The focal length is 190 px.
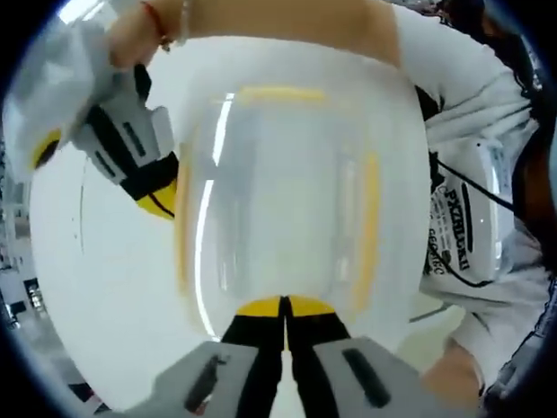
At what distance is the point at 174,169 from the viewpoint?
0.392 feet

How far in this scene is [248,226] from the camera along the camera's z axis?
0.642ft

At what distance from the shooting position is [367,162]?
7.68 inches

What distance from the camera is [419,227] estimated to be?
0.194 meters

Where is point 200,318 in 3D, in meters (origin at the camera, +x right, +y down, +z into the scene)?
(-0.098, 0.138, 0.195)

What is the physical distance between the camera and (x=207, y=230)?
196 mm

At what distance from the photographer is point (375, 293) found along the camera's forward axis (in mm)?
194

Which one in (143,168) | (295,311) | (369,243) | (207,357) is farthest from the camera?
(369,243)

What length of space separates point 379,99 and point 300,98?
110 mm

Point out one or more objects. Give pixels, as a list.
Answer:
- white table (97, 289)

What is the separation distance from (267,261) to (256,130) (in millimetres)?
142

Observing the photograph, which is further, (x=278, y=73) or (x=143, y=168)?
(x=278, y=73)

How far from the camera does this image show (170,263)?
197mm

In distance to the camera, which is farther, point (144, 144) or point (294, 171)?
point (294, 171)

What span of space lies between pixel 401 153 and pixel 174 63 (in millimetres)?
360

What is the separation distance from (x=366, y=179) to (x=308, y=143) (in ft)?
0.252

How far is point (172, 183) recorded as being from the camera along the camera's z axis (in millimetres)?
121

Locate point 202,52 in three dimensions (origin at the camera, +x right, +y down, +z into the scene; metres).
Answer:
(-0.119, -0.240, 0.200)
